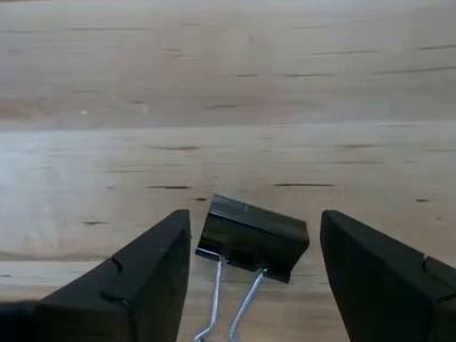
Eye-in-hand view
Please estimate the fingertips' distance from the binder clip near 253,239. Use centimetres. I estimate 1.5 centimetres.
